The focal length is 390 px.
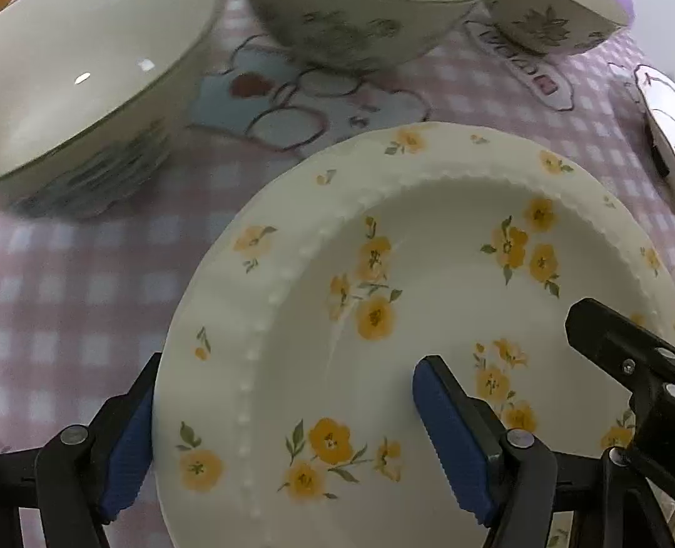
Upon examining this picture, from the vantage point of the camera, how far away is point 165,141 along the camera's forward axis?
0.106 m

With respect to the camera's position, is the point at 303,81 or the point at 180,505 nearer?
the point at 180,505

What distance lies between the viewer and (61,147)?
0.217ft

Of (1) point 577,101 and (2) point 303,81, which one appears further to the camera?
(1) point 577,101

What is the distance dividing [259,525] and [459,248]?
109 mm

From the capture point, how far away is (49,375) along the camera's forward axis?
0.111 m

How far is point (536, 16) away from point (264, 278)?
0.738ft

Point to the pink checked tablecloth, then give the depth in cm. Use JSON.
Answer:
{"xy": [39, 318], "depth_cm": 11.8}

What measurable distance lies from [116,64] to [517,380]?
0.690 ft

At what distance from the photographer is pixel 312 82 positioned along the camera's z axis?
17.8cm

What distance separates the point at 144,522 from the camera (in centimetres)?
10.0

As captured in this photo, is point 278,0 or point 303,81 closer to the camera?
point 278,0

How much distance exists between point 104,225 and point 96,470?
0.108 metres

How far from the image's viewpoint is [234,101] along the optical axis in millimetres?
167

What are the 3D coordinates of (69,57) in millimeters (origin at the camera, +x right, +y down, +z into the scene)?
(-116, -96, 119)

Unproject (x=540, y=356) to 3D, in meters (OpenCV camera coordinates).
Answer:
(0.080, 0.033, 0.134)

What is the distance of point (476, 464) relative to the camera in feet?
0.240

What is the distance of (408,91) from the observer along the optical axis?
7.29 inches
